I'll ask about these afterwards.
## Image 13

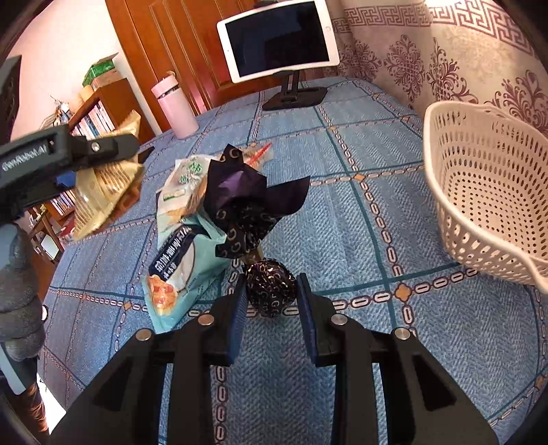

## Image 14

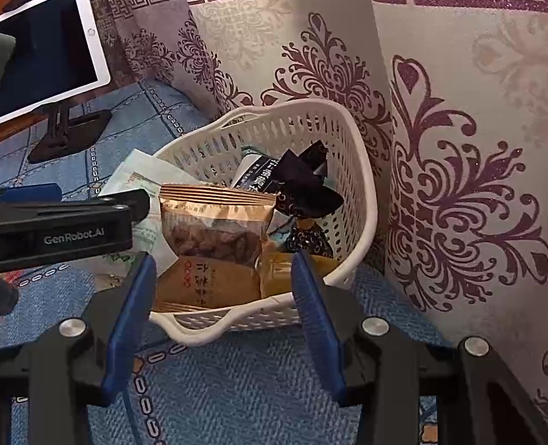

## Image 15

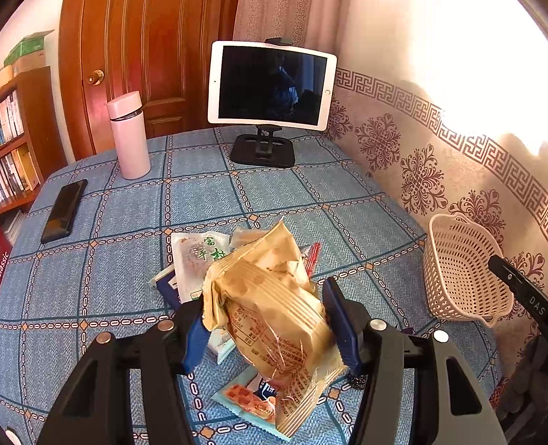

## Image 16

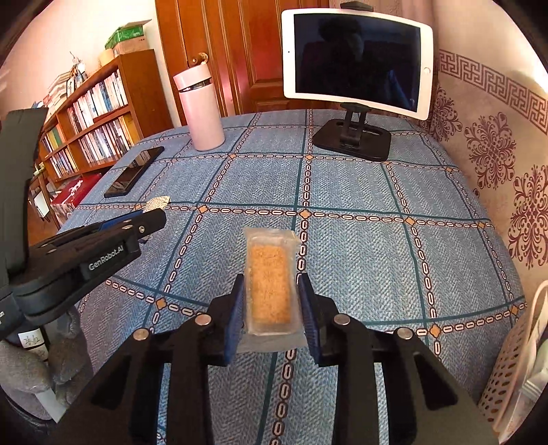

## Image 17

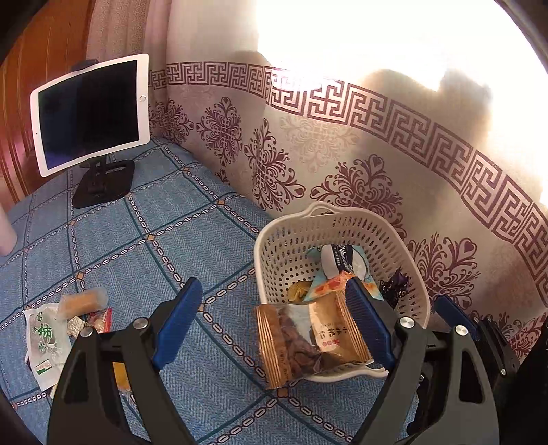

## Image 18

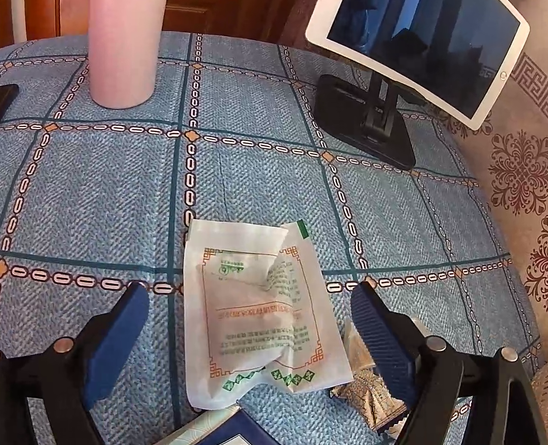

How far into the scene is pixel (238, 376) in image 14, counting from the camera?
~0.192 m
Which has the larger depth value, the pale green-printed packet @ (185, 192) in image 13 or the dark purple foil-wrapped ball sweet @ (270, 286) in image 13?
the pale green-printed packet
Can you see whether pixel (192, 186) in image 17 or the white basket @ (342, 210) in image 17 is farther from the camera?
pixel (192, 186) in image 17
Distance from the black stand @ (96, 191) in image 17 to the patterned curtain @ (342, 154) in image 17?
~0.415 m
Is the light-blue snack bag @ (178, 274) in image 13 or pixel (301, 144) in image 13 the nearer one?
the light-blue snack bag @ (178, 274) in image 13
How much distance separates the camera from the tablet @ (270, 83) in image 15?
~0.358 m
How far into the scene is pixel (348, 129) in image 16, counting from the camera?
~0.319 m
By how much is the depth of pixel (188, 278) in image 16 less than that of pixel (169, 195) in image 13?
0.050 m
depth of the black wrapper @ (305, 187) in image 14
~0.183 m
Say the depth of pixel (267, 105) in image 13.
~0.427 m
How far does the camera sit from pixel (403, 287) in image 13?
~0.120 m
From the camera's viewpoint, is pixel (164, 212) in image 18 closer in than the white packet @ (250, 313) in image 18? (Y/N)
N
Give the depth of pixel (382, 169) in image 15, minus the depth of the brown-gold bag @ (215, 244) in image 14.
0.287 m
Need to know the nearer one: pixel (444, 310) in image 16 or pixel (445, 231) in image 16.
pixel (444, 310) in image 16
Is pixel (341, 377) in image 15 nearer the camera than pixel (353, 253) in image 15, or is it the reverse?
pixel (341, 377) in image 15
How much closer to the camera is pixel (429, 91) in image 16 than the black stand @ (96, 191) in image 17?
0.088 m
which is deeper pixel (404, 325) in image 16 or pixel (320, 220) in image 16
pixel (320, 220) in image 16
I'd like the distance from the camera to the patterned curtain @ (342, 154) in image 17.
~0.235 m
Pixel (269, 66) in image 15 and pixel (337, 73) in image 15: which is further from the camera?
pixel (337, 73) in image 15
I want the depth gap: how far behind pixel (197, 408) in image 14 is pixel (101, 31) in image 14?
~0.418 m
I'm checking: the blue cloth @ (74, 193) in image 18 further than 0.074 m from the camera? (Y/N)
Y
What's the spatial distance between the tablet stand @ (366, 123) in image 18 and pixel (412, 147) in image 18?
~0.104 m
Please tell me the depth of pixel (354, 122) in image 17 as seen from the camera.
~0.205 m
